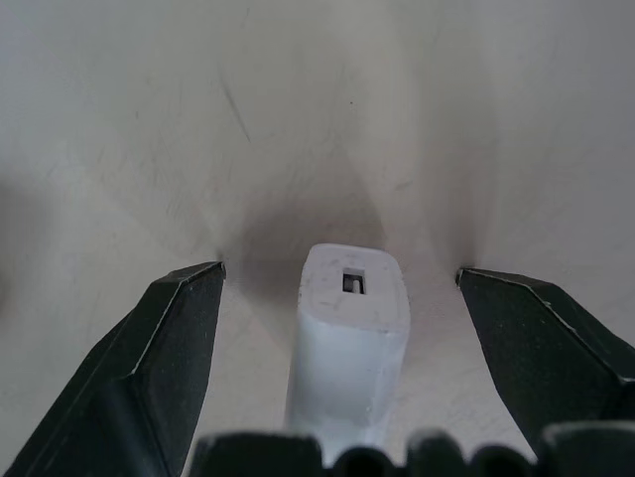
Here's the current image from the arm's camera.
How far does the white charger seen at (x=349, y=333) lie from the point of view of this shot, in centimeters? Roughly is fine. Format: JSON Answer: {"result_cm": 7}
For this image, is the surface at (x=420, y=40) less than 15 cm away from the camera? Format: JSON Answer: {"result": true}
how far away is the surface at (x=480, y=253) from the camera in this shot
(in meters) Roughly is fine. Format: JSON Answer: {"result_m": 0.10}
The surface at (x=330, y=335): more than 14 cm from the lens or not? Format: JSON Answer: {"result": false}
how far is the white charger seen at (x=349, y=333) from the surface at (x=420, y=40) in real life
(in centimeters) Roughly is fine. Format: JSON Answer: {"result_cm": 7}
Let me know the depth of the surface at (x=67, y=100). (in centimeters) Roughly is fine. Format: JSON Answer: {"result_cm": 10}
